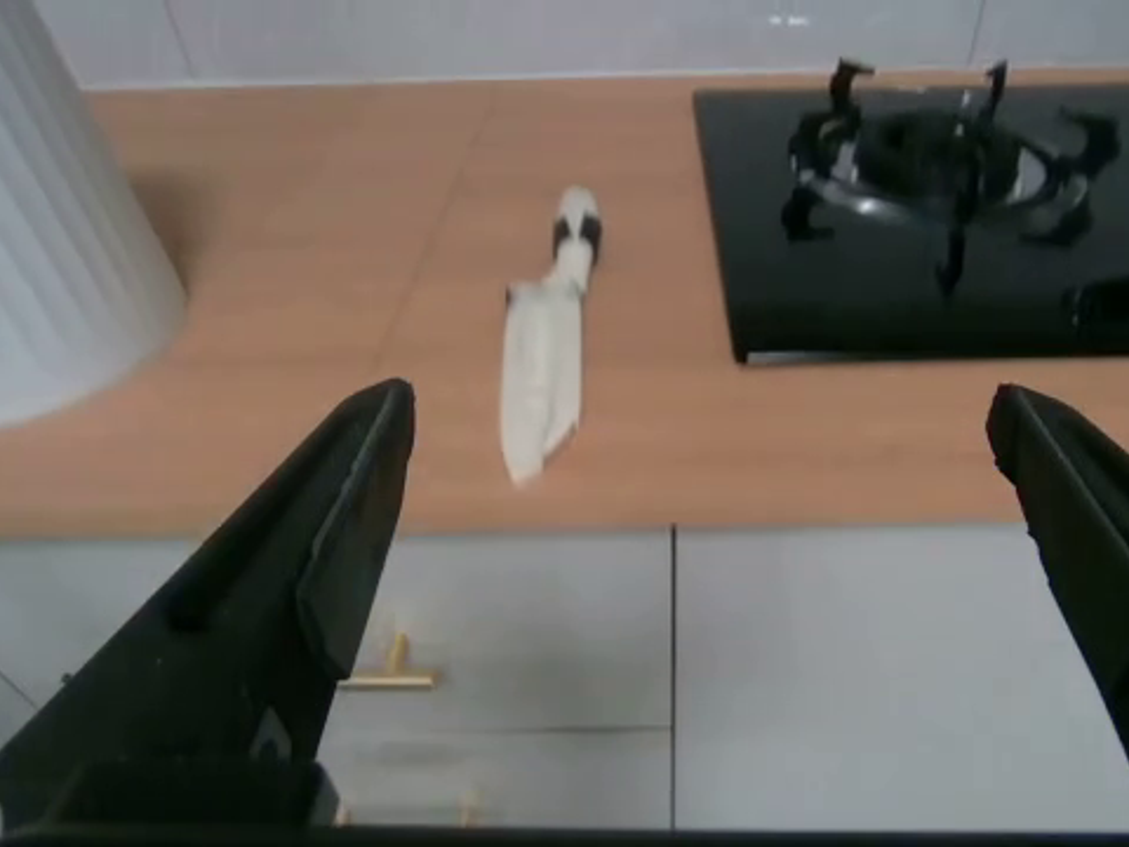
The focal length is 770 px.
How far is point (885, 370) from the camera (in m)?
0.397
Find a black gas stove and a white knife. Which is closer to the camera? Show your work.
Black gas stove: at (1031, 212), depth ≈ 51.7 cm
White knife: at (542, 365), depth ≈ 38.7 cm
Compare the depths: 38.7 < 51.7
Answer: white knife
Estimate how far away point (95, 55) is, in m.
0.758
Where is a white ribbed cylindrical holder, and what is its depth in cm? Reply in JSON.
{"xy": [8, 224], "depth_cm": 34.6}
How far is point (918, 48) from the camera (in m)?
0.764
